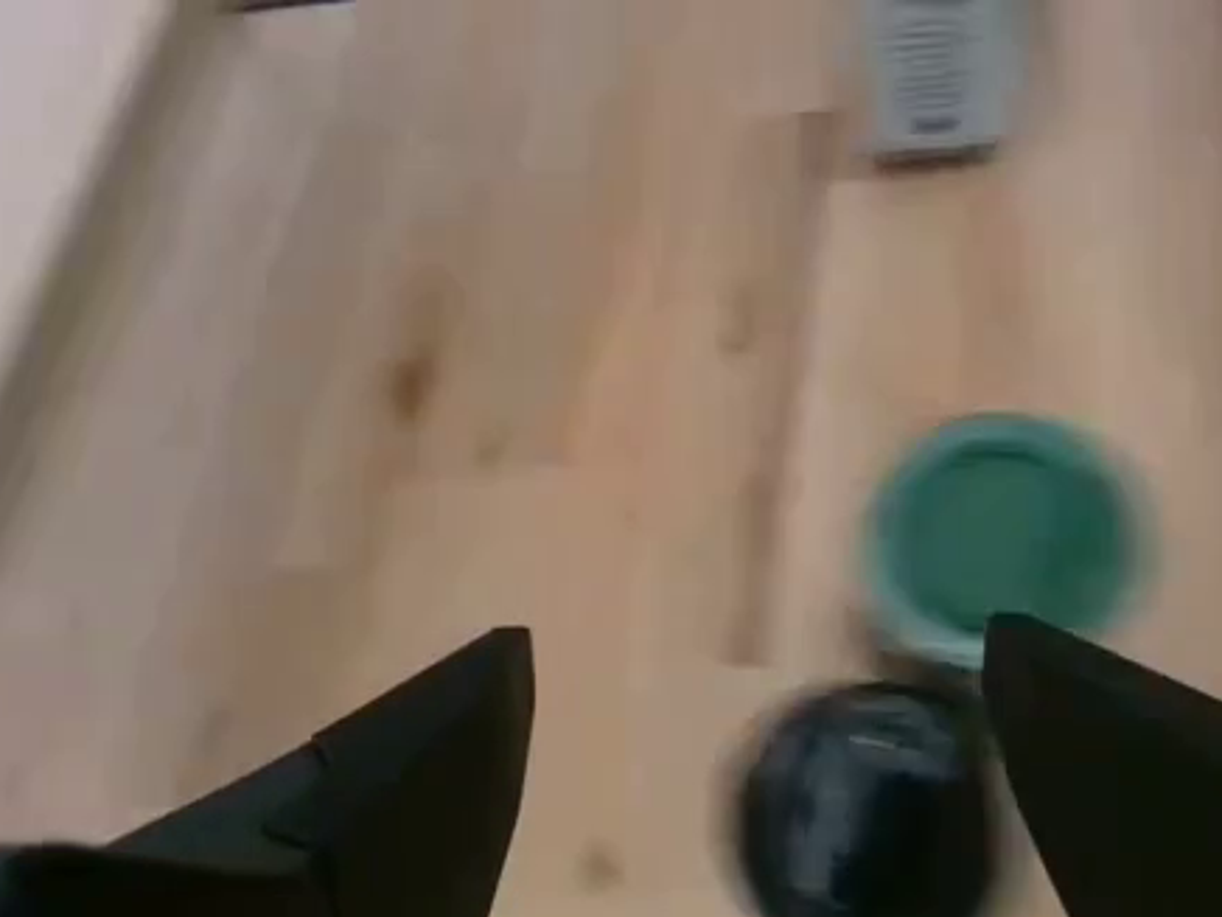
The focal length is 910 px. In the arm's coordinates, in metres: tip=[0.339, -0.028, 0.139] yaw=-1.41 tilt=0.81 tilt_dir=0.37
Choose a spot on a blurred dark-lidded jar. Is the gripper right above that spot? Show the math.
Blurred dark-lidded jar: pixel (867, 823)
Going straight down, the gripper lands at: (793, 734)
Gap right in the picture ≈ 0.010 m
Gap up in the picture ≈ -0.014 m
Picture right, in the arm's axes = (cos(yaw), sin(yaw)) = (cos(-1.41), sin(-1.41)) = (0.160, -0.987)
Picture up, in the arm's axes = (-sin(yaw), cos(yaw)) = (0.987, 0.160)
Move = gap right × picture right + gap up × picture up = 0.010 × (0.160, -0.987) + (-0.014) × (0.987, 0.160) = (-0.012, -0.012) m
Goal = tip + move = (0.339, -0.028) + (-0.012, -0.012) = (0.327, -0.040) m
Length of the move = √((-0.012)² + (-0.012)²) = 0.017 m
Lined up (within 0.02 m)? 0.017 < 0.02, so yes
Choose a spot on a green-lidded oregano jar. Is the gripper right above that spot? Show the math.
Green-lidded oregano jar: pixel (1007, 534)
Going straight down, the gripper lands at: (793, 734)
Gap right in the picture ≈ 0.036 m
Gap up in the picture ≈ 0.029 m
Picture right, in the arm's axes = (cos(yaw), sin(yaw)) = (cos(-1.41), sin(-1.41)) = (0.160, -0.987)
Picture up, in the arm's axes = (-sin(yaw), cos(yaw)) = (0.987, 0.160)
Move = gap right × picture right + gap up × picture up = 0.036 × (0.160, -0.987) + 0.029 × (0.987, 0.160) = (0.034, -0.031) m
Goal = tip + move = (0.339, -0.028) + (0.034, -0.031) = (0.373, -0.059) m
Length of the move = √(0.034² + (-0.031)²) = 0.046 m
Lined up (within 0.02 m)? 0.046 ≥ 0.02, so no
